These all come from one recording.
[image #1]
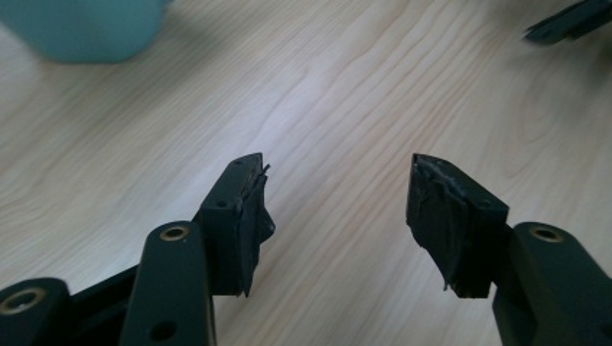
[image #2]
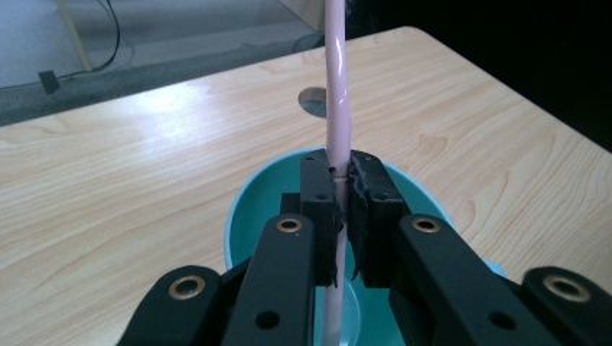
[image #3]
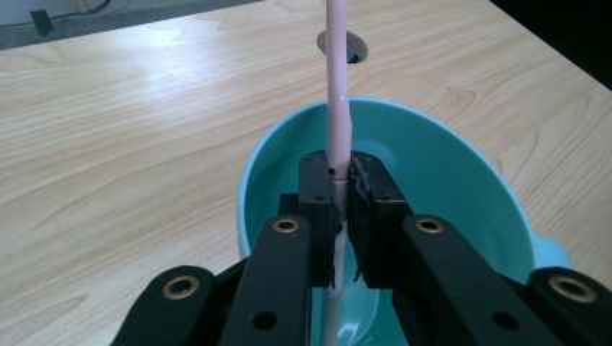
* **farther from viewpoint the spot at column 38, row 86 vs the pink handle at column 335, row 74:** spot at column 38, row 86
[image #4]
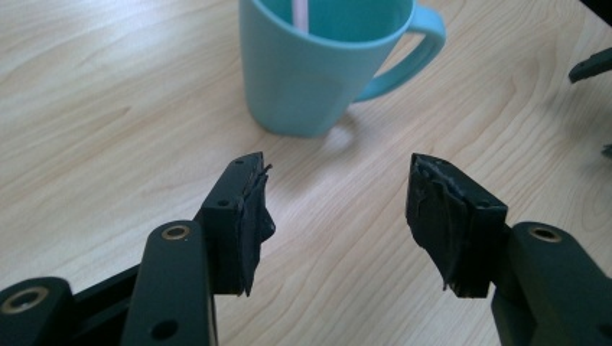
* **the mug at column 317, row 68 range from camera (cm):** 16
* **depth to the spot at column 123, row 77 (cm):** 22
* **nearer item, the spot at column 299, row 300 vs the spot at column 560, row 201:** spot at column 299, row 300
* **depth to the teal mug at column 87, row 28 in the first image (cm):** 13
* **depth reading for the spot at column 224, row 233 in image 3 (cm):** 18
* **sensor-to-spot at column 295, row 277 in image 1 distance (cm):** 14
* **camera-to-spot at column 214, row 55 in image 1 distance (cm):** 17
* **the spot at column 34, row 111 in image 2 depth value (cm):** 106
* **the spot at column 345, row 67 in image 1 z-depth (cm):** 18
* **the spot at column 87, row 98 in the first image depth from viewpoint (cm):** 15
